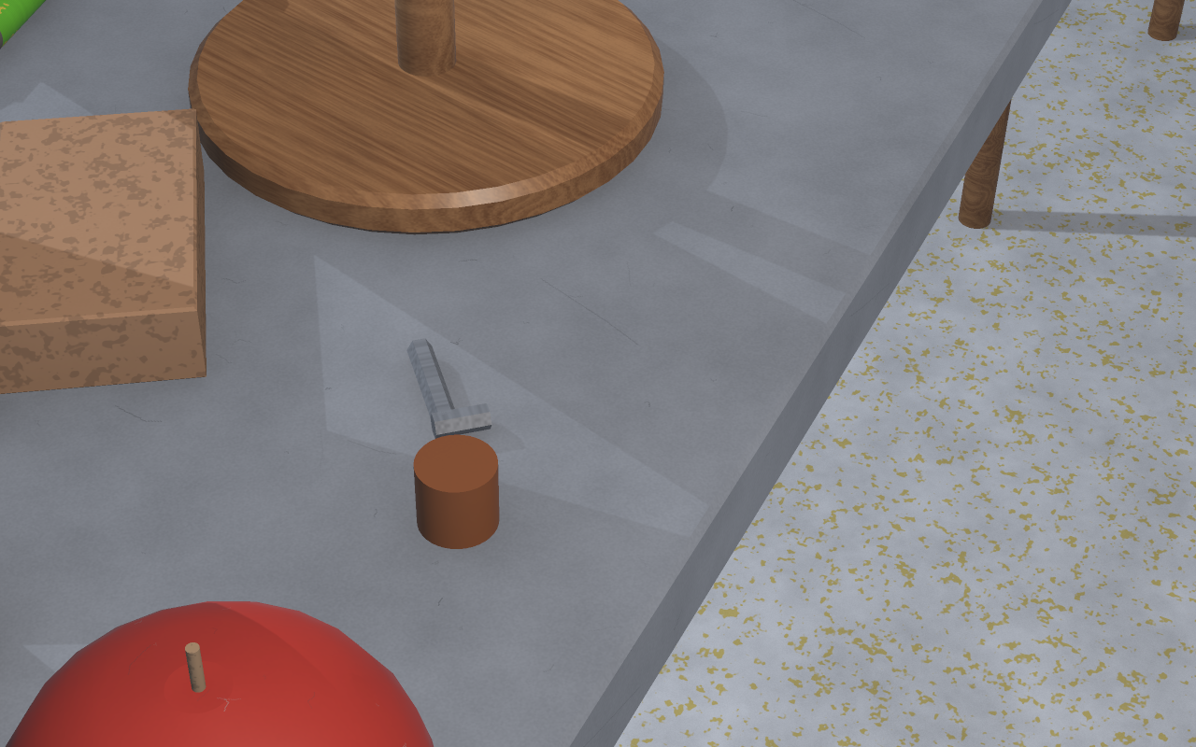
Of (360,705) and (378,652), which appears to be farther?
(378,652)

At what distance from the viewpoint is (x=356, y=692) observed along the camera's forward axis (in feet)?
1.244

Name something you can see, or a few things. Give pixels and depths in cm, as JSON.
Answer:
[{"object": "cap", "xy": [457, 491], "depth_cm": 49.1}]

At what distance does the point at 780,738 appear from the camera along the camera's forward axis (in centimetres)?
138.0

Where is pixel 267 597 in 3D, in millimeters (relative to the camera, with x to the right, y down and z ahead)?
(-77, 52, 491)

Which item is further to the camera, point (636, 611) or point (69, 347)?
point (69, 347)

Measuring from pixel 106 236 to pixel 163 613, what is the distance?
18.9 centimetres

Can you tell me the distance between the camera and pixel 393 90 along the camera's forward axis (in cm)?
62.9

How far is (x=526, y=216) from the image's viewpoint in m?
0.600

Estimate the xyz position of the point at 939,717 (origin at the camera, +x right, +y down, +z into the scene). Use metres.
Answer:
(0.226, 0.228, 1.395)

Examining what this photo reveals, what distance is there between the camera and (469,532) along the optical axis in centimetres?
50.1

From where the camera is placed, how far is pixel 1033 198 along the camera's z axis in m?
1.840

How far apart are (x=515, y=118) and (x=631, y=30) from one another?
0.060 metres

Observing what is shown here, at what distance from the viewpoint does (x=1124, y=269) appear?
1.765 m

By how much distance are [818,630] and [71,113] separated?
0.905m

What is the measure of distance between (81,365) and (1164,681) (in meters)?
1.042

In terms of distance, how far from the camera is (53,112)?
2.107 feet

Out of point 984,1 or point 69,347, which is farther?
point 984,1
